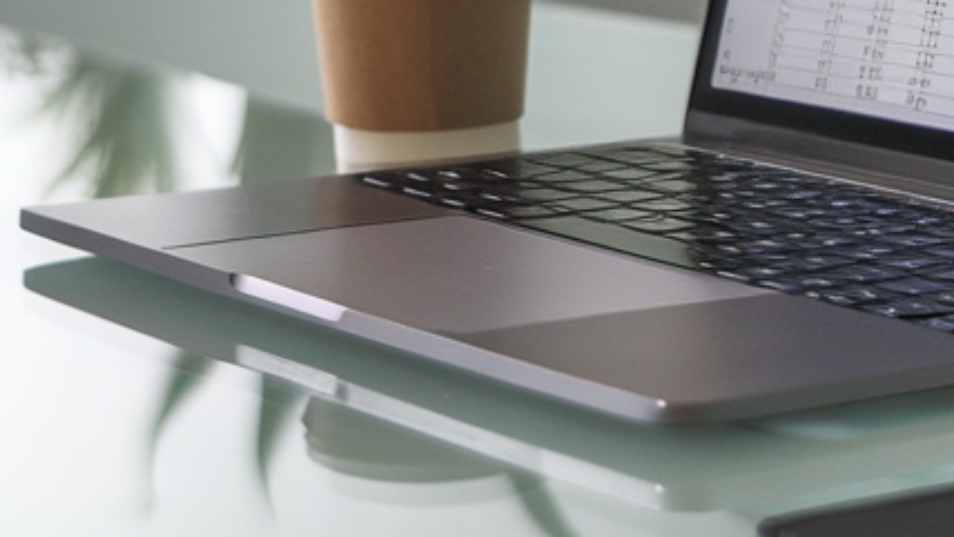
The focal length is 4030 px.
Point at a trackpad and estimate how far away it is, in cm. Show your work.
Pixel: (455, 277)
Opposite edges: (174, 248), (752, 288)
Apparent span = √((752 − 174)² + (288 − 248)²) = 579 px
Actual span ≈ 14.7 cm
Distance from the camera = focal length × actual span ÷ apparent span = 4030 × 14.7 ÷ 579 = 102.3 cm
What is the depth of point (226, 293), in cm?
103.4
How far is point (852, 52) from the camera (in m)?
1.185
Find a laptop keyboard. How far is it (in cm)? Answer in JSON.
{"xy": [816, 239], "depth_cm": 106.6}
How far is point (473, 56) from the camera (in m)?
1.238
